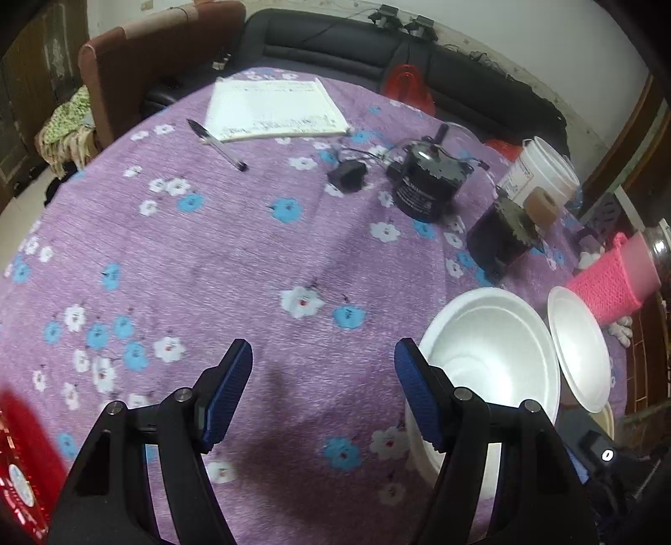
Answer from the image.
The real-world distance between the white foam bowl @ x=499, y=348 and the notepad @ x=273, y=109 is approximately 356 mm.
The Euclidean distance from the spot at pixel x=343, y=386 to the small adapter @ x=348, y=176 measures 174 mm.
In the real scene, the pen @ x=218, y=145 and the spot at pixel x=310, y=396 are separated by 252 mm, point to point.
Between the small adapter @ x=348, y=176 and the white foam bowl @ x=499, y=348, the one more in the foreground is the white foam bowl.
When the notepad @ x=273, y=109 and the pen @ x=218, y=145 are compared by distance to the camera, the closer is the pen.
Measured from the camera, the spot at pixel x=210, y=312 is 154 mm away.
